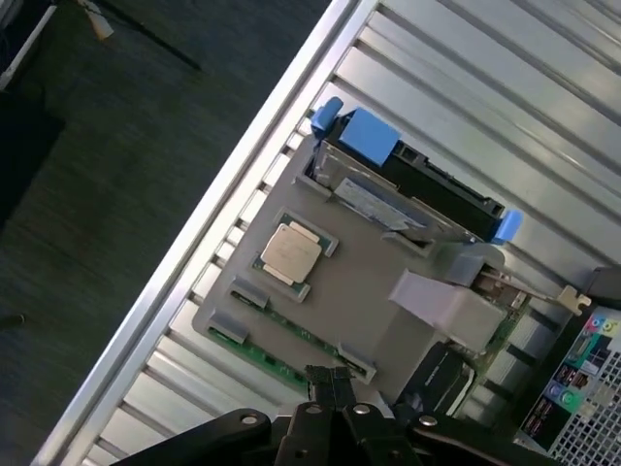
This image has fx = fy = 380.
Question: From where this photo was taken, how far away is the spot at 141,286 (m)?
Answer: 1.180

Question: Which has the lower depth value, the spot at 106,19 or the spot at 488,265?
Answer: spot at 488,265

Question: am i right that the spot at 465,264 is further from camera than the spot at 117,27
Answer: No.

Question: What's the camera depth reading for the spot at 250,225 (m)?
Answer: 0.345

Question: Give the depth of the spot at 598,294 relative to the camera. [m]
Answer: 0.328

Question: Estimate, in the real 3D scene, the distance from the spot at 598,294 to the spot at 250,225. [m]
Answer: 0.310

